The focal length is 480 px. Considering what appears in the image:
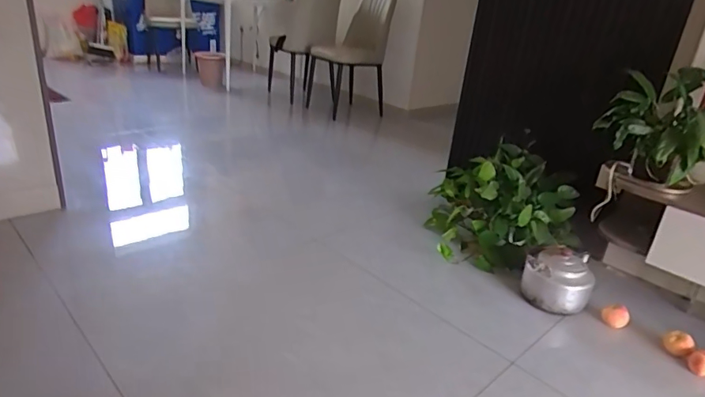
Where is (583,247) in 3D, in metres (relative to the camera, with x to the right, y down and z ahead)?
(0.833, 0.175, 1.723)

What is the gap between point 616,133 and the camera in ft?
4.552

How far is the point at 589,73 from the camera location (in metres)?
1.698

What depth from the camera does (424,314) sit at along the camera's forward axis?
4.762 feet

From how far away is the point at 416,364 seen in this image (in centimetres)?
125.8

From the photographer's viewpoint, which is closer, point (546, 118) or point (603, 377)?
point (603, 377)

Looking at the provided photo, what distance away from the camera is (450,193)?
1840 mm

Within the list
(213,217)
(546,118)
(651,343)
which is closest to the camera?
(651,343)

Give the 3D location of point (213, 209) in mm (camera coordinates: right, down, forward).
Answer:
(-567, 44, 1955)

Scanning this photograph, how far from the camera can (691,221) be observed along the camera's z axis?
4.235 ft

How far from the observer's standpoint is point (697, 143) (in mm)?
1257

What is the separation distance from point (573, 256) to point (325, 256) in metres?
0.785

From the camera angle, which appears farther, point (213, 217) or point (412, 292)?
point (213, 217)

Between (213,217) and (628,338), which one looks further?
(213,217)

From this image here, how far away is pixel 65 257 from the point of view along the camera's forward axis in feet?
4.920

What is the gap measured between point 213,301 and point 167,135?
1.519m

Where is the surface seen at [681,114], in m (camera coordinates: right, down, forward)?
(0.945, -0.242, 1.372)

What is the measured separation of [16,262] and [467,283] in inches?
54.76

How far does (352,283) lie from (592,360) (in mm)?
719

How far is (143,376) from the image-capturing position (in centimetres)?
131.5

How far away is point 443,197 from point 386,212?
1.037 ft

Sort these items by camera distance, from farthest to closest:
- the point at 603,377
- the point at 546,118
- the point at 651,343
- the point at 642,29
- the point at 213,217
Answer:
the point at 213,217, the point at 546,118, the point at 642,29, the point at 651,343, the point at 603,377

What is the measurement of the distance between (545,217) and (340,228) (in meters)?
0.743
